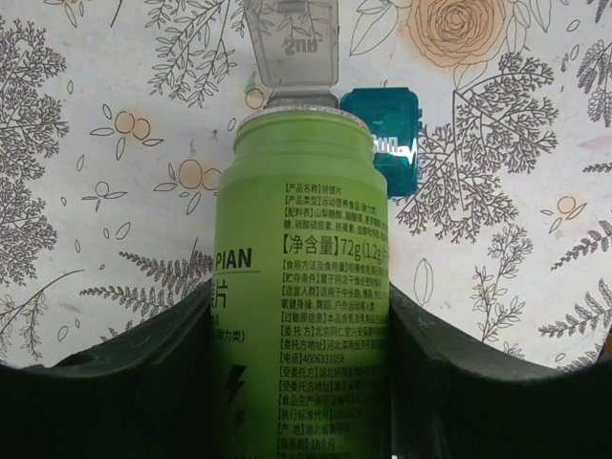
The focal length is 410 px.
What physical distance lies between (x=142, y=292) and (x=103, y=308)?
0.070ft

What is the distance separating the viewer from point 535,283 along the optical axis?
0.178 metres

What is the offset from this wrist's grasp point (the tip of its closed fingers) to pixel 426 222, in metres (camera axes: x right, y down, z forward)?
(0.054, -0.023, 0.029)

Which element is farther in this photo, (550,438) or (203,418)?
(203,418)

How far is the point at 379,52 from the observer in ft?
0.558

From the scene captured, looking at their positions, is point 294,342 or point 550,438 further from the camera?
point 294,342

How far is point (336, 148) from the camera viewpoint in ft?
0.344

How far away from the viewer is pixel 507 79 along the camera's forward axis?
168mm

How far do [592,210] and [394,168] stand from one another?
92 mm

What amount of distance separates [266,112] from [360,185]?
0.103 feet

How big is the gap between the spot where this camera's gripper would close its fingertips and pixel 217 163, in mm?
69

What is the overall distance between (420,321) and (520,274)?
0.103 meters

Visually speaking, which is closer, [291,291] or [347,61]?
[291,291]

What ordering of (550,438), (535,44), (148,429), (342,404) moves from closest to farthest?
(550,438), (148,429), (342,404), (535,44)

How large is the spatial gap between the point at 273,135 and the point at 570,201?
0.454 ft

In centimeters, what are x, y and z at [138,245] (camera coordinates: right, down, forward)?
(-7.7, 0.7, 18.7)

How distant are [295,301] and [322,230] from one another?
18 millimetres

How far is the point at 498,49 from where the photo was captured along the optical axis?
0.167 meters

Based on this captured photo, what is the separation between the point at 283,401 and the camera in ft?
0.294

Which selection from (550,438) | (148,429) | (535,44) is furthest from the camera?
(535,44)

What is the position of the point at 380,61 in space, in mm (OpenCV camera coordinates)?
(31, -70, 171)

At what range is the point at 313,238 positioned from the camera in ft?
0.314

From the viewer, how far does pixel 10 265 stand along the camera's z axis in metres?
0.192

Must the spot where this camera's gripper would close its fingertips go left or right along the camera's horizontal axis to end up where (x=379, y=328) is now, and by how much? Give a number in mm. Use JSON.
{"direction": "right", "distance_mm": 20}

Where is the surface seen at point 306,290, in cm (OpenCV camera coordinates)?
(0.0, 1.4, 9.4)

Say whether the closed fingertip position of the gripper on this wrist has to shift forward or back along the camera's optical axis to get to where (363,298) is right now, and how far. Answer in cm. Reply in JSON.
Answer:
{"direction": "back", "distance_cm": 5.0}

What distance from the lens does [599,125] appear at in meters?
0.168
